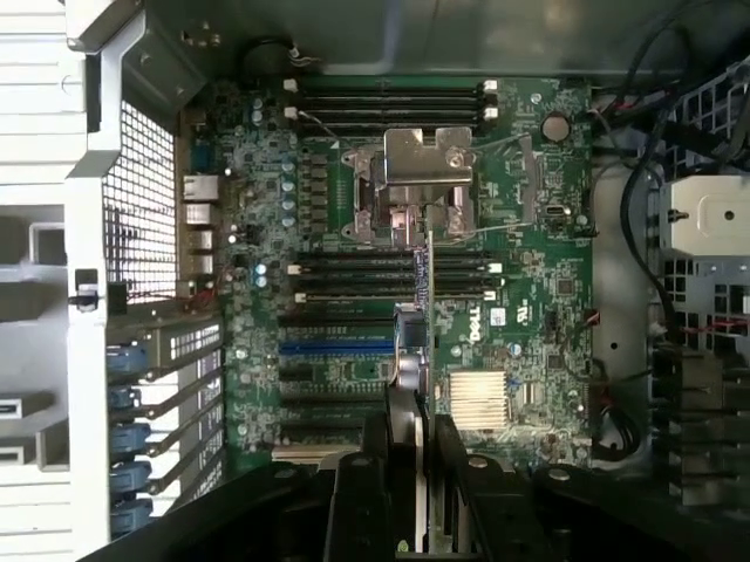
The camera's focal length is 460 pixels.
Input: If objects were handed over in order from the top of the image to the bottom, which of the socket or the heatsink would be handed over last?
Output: the heatsink
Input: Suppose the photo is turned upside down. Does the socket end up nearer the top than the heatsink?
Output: no
